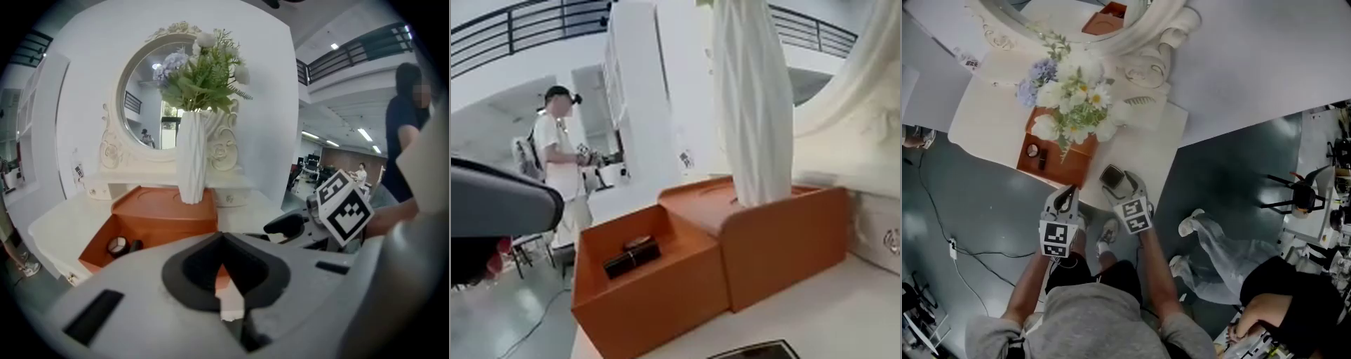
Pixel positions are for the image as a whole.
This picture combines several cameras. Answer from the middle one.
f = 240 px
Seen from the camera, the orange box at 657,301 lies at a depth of 0.156 m.
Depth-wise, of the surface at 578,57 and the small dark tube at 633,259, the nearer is the small dark tube at 633,259.
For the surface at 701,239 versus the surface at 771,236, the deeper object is the surface at 701,239.
